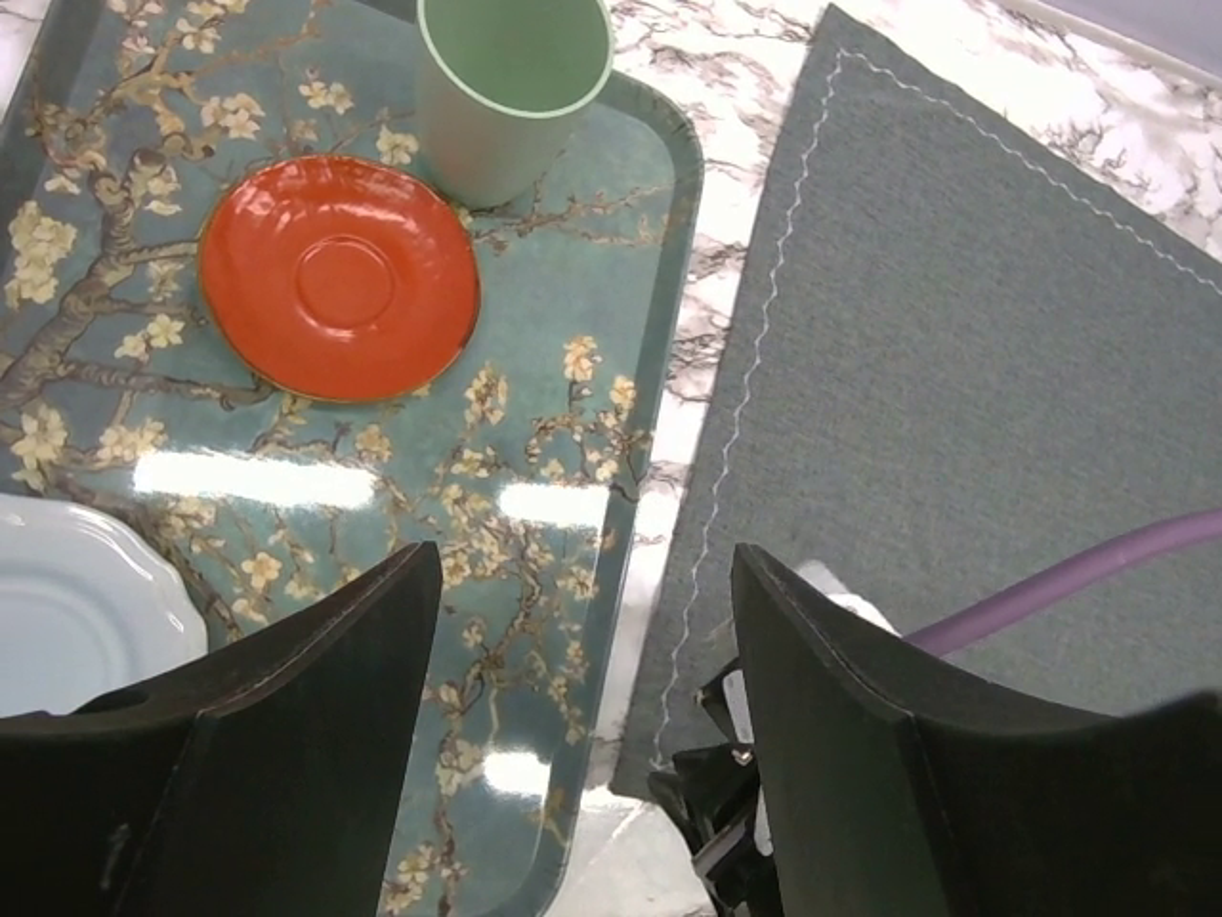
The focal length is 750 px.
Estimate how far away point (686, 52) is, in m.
0.444
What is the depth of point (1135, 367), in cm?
54.1
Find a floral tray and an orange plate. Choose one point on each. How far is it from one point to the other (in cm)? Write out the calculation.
Floral tray: pixel (149, 104), depth ~ 33.9 cm
Orange plate: pixel (337, 268), depth ~ 34.2 cm
Difference across the image ~ 11.4 cm
Depth difference = 34.2 - 33.9 = 0.3 cm
Distance = sqrt(difference across the image**2 + depth difference**2) = sqrt(11.4**2 + 0.3**2) = 11.4 cm
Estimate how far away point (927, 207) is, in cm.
49.2
